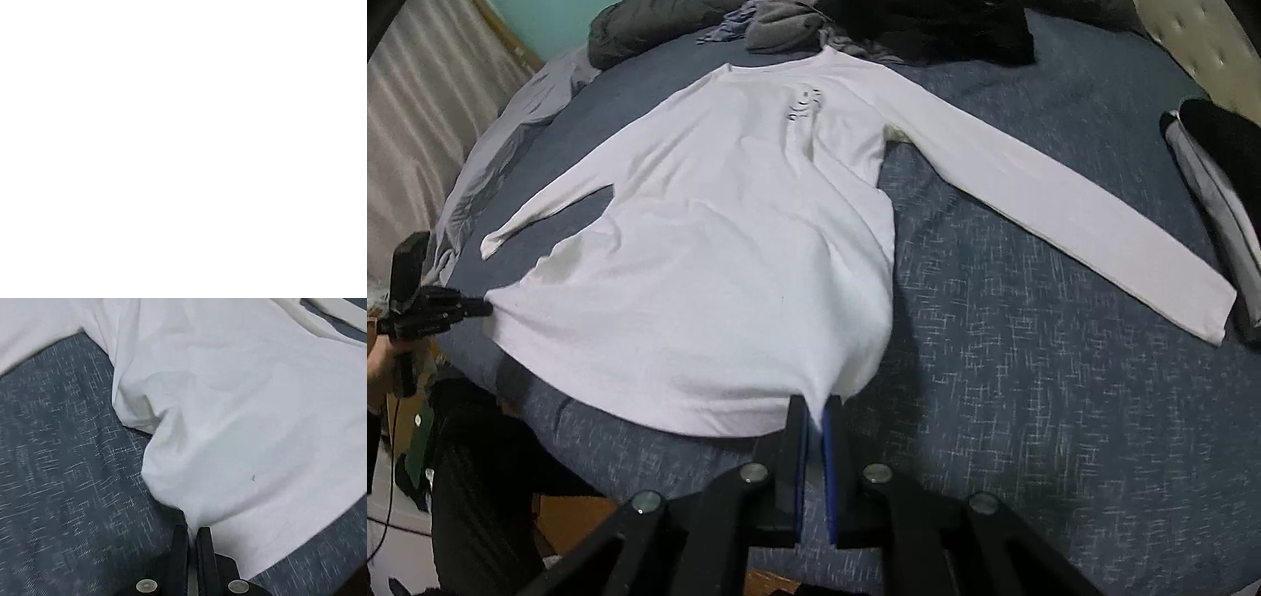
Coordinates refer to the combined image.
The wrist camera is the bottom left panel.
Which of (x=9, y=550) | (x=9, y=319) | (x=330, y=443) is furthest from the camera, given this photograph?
(x=9, y=319)

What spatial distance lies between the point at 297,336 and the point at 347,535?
0.906 ft

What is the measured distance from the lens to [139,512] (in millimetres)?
214

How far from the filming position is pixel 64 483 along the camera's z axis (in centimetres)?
21.3

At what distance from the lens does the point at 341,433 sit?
0.230 metres

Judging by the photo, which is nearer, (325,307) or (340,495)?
(340,495)

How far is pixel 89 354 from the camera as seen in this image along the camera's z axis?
0.276 meters

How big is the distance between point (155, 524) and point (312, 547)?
0.517 ft

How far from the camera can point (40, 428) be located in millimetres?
229

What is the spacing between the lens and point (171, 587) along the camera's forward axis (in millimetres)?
79

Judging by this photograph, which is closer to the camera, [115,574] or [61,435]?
[115,574]

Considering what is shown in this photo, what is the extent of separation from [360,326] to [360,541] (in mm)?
482

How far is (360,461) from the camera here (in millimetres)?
219

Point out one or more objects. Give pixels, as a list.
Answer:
- white long-sleeved shirt (211, 376)

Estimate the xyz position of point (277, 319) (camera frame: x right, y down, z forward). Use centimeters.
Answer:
(14.3, -19.8, 35.9)

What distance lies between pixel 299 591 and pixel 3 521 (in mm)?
279

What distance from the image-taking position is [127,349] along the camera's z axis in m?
0.276

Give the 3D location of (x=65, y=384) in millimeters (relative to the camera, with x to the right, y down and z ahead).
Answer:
(-123, -67, 255)
